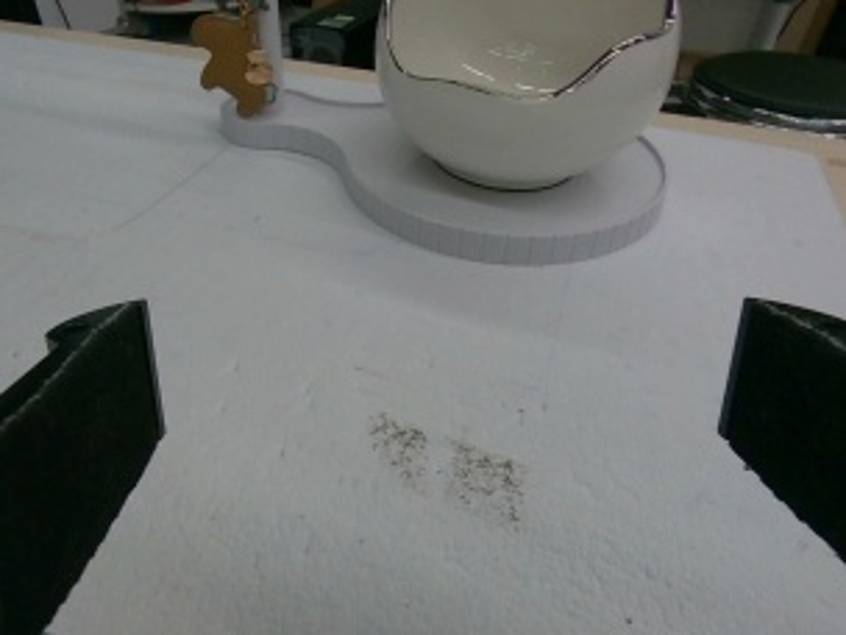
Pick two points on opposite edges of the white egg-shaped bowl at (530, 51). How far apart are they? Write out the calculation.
Actual size ≈ 12.1 cm
Edges: (379, 77), (669, 77)
Apparent size = 669 − 379 = 290 px
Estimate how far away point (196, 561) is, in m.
0.16
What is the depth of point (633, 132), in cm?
25.9
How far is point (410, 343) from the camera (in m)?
0.23
